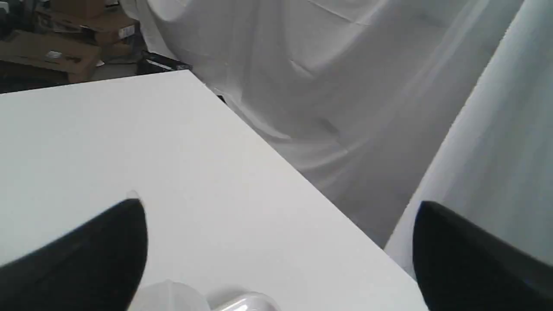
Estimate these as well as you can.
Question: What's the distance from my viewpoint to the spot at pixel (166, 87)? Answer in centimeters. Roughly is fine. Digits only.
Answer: 76

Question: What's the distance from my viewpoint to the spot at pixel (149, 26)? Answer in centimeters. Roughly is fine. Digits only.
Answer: 262

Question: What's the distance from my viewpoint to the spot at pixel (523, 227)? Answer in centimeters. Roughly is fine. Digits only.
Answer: 101

